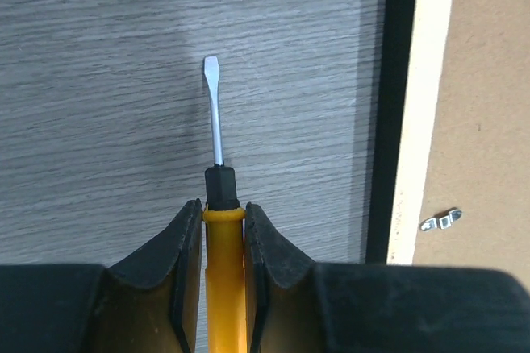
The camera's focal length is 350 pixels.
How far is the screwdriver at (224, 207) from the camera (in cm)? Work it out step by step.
Physical span ≈ 1.3 cm
Opposite edges: (205, 208), (240, 207)
Span in pixels = √((240 - 205)² + (208 - 207)²) = 35 px
Depth = focal length · physical span / span in pixels = 350 · 1.3 / 35 = 13.0 cm
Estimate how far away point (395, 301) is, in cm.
3.2
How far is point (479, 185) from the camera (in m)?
0.183
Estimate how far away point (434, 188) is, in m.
0.179
